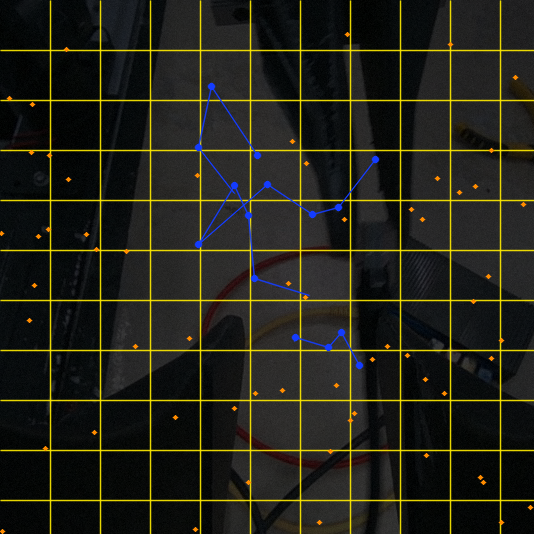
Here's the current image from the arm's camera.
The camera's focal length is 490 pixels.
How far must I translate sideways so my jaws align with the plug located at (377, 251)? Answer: right by 0.020 m
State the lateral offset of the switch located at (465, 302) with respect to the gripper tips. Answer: right by 0.125 m
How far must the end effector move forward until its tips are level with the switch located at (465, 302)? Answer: 0.173 m
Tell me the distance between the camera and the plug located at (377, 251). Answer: 0.142 m
